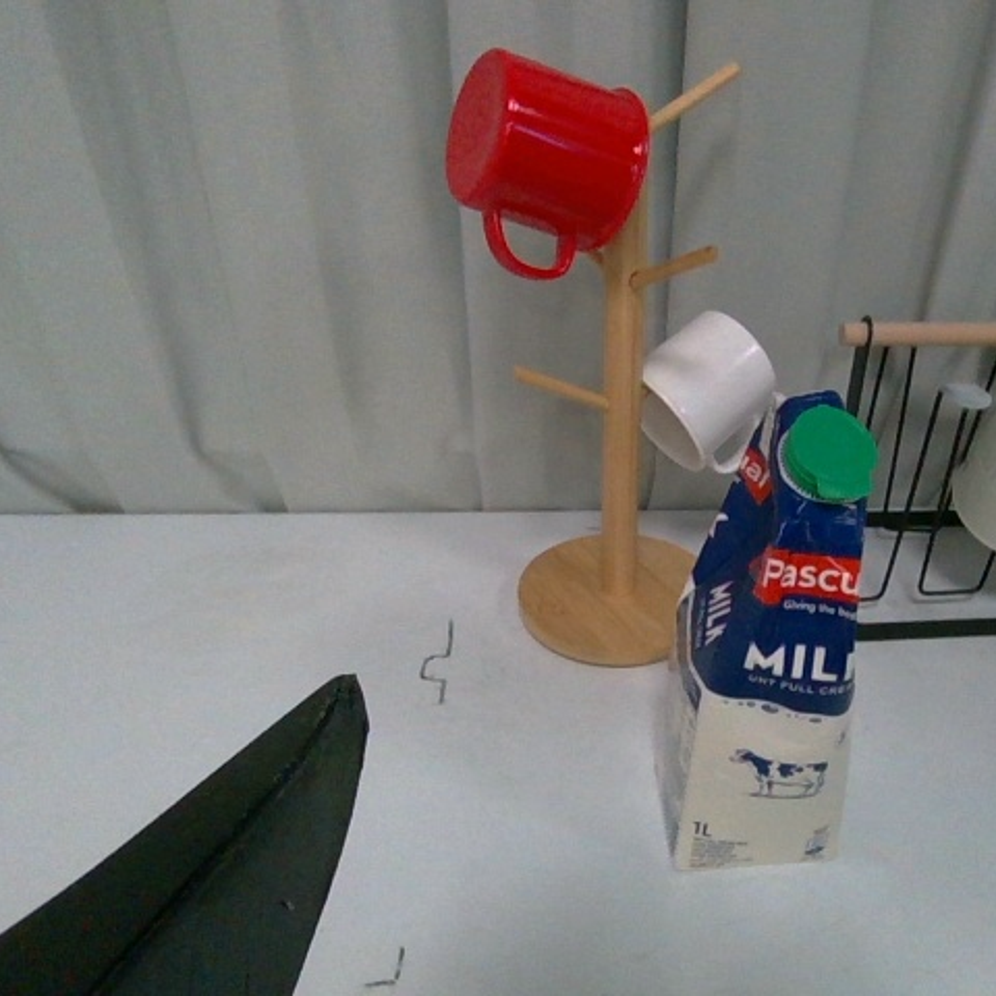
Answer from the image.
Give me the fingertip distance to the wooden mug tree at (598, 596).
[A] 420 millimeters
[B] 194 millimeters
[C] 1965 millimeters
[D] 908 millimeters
A

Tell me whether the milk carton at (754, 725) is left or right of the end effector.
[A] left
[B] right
B

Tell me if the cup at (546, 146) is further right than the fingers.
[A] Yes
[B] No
B

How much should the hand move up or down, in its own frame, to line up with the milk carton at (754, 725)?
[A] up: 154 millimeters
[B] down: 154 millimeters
B

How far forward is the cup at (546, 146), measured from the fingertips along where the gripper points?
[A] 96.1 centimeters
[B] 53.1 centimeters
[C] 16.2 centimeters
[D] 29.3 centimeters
D

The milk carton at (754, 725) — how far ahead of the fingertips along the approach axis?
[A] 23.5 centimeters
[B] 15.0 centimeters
B

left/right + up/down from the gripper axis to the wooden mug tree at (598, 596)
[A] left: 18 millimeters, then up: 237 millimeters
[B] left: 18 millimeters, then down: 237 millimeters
B

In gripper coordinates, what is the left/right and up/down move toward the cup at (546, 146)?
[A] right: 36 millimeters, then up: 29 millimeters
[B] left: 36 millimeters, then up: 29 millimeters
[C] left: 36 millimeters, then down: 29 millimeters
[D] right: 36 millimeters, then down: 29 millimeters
B

